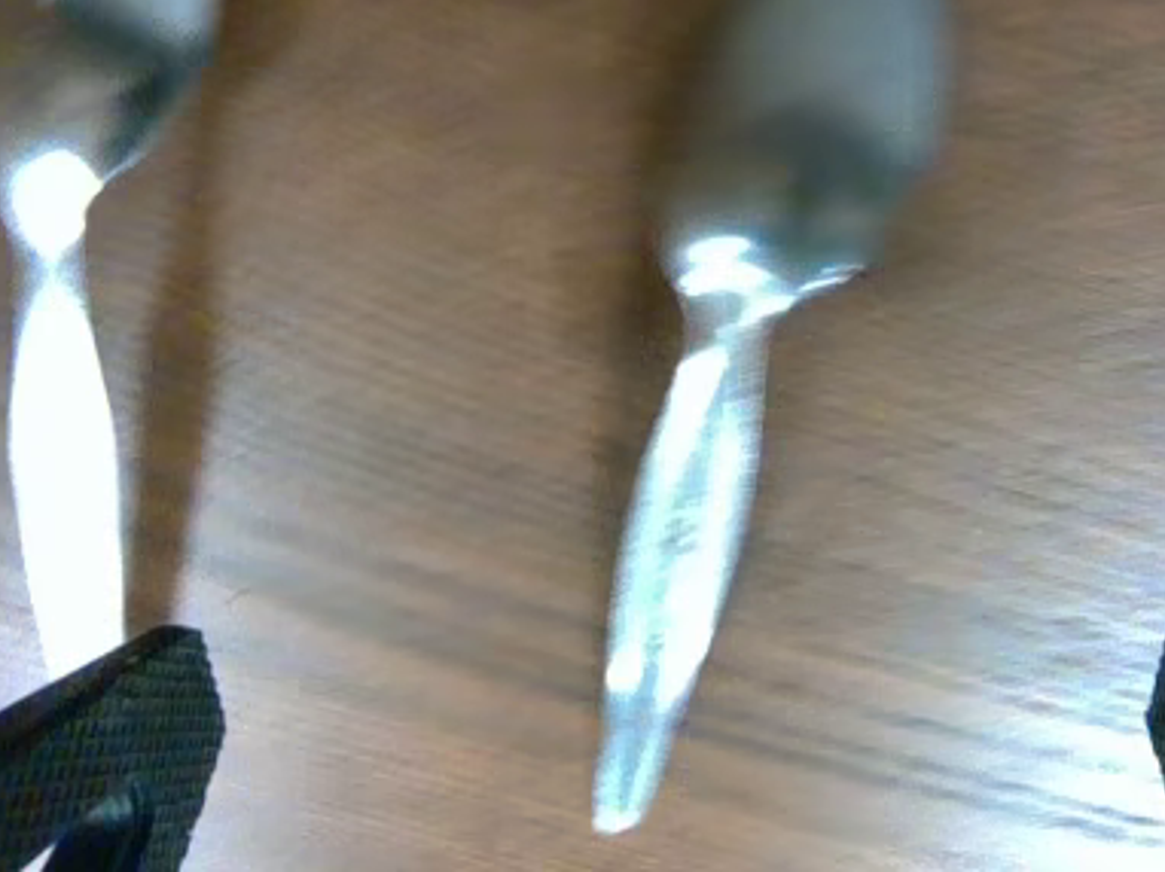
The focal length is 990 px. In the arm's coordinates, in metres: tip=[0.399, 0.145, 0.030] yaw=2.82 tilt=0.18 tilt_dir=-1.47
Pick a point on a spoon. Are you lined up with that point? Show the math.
Spoon: at (821, 111)
Spot straight below the gripper: (706, 498)
Error right in the picture: about 0.012 m
Error up in the picture: about 0.052 m
Picture right, in the arm's axes = (cos(yaw), sin(yaw)) = (cos(2.82), sin(2.82)) = (-0.949, 0.316)
Picture up, in the arm's axes = (-sin(yaw), cos(yaw)) = (-0.316, -0.949)
Move = error right * picture right + error up * picture up = 0.012 * (-0.949, 0.316) + 0.052 * (-0.316, -0.949) = (-0.028, -0.046) m
Goal = tip + move = (0.399, 0.145) + (-0.028, -0.046) = (0.371, 0.099) m
Length of the move = sqrt((-0.028)^2 + (-0.046)^2) = 0.054 m
Lined up (within 0.02 m)? 0.054 >= 0.02, so no
